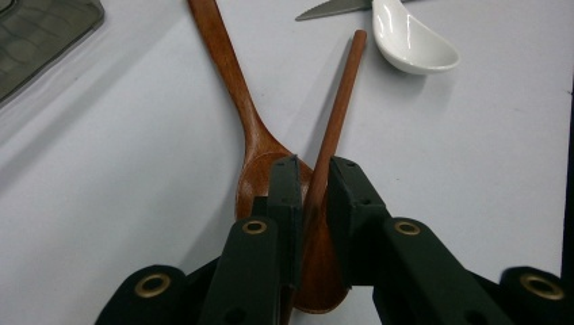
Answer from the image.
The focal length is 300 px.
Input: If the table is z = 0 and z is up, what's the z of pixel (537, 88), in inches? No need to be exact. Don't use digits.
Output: zero inches
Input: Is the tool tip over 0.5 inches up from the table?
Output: yes
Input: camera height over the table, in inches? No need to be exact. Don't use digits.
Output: five inches
